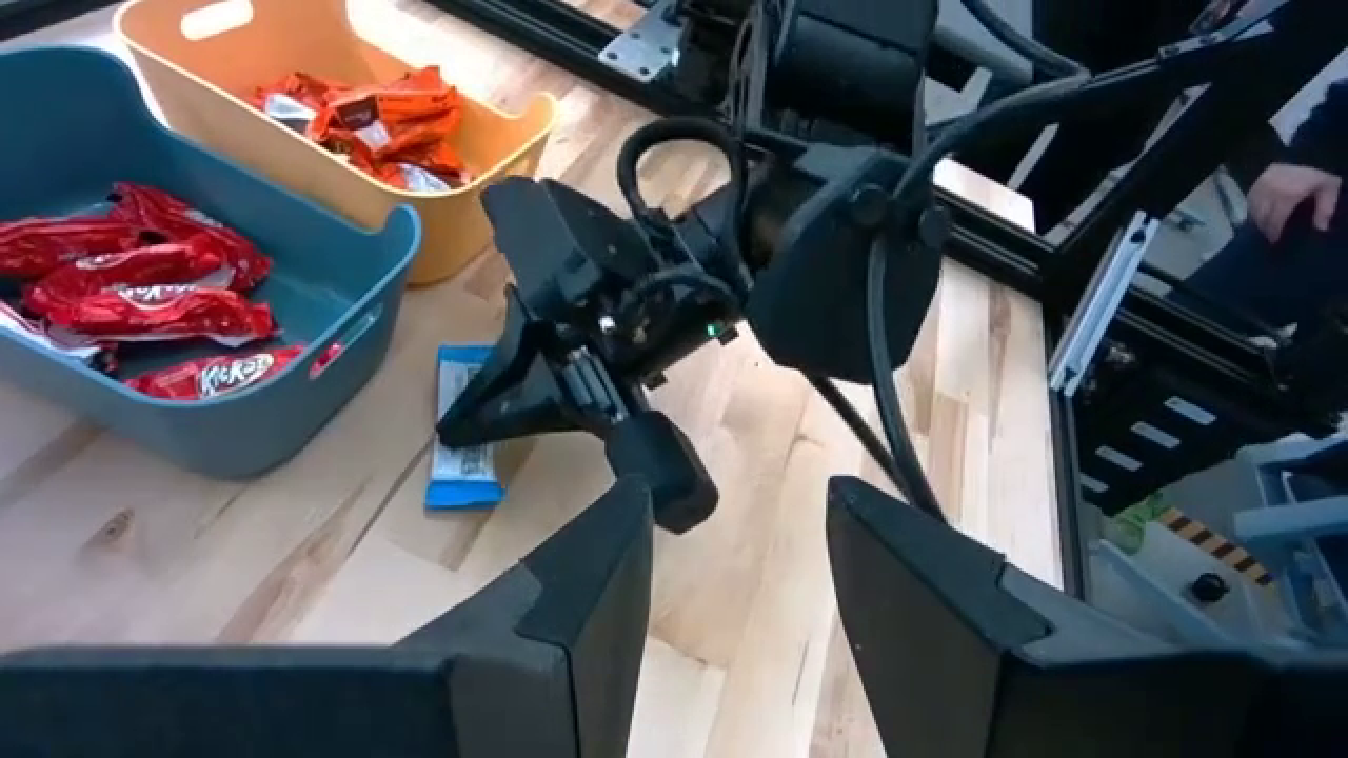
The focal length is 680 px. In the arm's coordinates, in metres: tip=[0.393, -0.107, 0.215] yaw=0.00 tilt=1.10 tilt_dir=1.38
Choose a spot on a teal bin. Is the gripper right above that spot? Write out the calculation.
Teal bin: pixel (87, 140)
Where the gripper would land: below the image
Error right in the image ≈ -0.258 m
Error up in the image ≈ 0.254 m
Image right, in the arm's axes = (cos(yaw), sin(yaw)) = (cos(0.00), sin(0.00)) = (1.000, 0.000)
Image up, in the arm's axes = (-sin(yaw), cos(yaw)) = (0.000, 1.000)
Move = error right × image right + error up × image up = -0.258 × (1.000, 0.000) + 0.254 × (0.000, 1.000) = (-0.258, 0.254) m
New position = tip + move = (0.393, -0.107) + (-0.258, 0.254) = (0.135, 0.147) m
Length of the move = √((-0.258)² + 0.254²) = 0.362 m
Lined up (within 0.02 m)? 0.362 ≥ 0.02, so no
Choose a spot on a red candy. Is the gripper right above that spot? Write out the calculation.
Red candy: pixel (165, 312)
Where the gripper would land: below the image
Error right in the image ≈ -0.191 m
Error up in the image ≈ 0.172 m
Image right, in the arm's axes = (cos(yaw), sin(yaw)) = (cos(0.00), sin(0.00)) = (1.000, 0.000)
Image up, in the arm's axes = (-sin(yaw), cos(yaw)) = (0.000, 1.000)
Move = error right × image right + error up × image up = -0.191 × (1.000, 0.000) + 0.172 × (0.000, 1.000) = (-0.191, 0.172) m
New position = tip + move = (0.393, -0.107) + (-0.191, 0.172) = (0.202, 0.065) m
Length of the move = √((-0.191)² + 0.172²) = 0.257 m
Lined up (within 0.02 m)? 0.257 ≥ 0.02, so no
